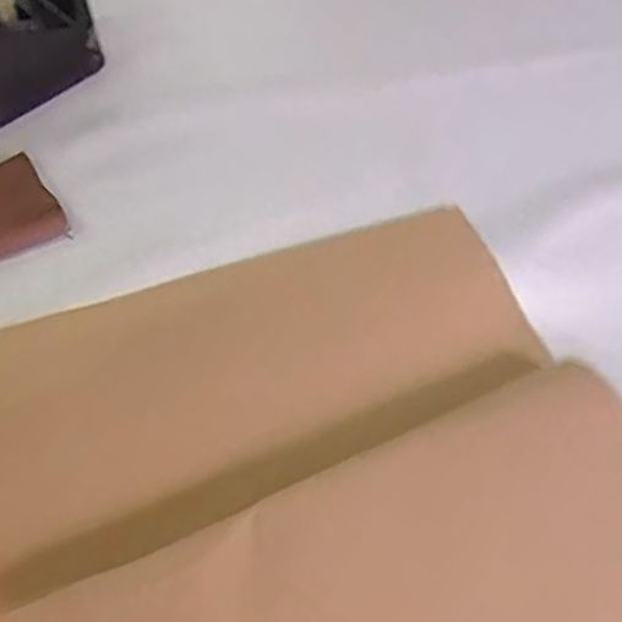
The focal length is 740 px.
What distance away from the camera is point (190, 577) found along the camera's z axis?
442 millimetres

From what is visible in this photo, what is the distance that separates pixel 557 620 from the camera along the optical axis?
0.480 m

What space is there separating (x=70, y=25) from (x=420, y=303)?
40.8 cm

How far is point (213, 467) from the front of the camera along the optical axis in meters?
0.544

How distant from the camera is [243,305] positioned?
24.66 inches

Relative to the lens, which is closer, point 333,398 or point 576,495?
point 576,495

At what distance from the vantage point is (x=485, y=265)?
0.641 meters

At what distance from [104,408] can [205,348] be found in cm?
9.4

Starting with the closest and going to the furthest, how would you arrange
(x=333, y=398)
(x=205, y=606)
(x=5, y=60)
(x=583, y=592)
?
1. (x=205, y=606)
2. (x=583, y=592)
3. (x=333, y=398)
4. (x=5, y=60)

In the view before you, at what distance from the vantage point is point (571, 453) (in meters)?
0.514

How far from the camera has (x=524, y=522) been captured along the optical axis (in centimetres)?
49.8

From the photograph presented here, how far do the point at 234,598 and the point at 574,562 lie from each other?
226 millimetres

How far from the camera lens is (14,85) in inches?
26.34

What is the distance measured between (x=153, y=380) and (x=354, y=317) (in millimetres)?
174

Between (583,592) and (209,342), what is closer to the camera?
(583,592)

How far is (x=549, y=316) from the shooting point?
82.5 cm

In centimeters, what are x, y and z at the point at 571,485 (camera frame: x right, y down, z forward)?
(17.3, 11.7, 50.7)

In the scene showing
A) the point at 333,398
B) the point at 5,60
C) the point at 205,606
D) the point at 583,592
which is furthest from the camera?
the point at 5,60

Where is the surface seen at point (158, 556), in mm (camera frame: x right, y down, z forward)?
(-94, 152, 446)

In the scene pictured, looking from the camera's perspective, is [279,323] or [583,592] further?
[279,323]

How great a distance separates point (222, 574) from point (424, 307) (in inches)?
11.23

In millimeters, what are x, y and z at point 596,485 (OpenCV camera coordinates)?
(190, 117, 507)
